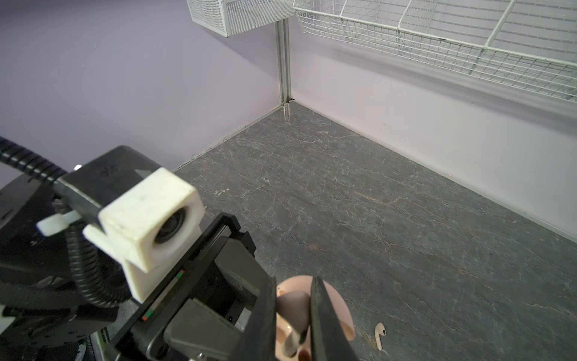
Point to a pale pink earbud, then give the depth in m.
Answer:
(291, 304), 0.094 m

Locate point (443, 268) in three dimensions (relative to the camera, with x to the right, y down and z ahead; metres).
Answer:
(0.282, 0.166, 0.378)

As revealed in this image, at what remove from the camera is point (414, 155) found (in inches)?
22.21

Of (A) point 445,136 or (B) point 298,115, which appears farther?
(B) point 298,115

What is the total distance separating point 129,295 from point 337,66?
65.5 centimetres

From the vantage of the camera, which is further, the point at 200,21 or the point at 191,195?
the point at 200,21

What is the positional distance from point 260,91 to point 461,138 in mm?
600

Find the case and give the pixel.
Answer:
[334,306]

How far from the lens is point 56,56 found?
0.358m

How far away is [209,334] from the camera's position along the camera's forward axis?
0.112 m

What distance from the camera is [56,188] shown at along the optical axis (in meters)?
0.081

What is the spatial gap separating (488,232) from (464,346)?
8.80 inches

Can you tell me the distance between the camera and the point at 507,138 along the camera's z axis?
0.421m

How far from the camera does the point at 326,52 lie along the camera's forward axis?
61.5cm

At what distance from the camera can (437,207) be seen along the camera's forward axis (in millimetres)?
460

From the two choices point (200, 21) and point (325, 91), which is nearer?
point (200, 21)

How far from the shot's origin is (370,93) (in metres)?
0.579

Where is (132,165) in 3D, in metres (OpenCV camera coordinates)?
(-0.072, -0.004, 0.092)

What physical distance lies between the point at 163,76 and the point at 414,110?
63.0cm
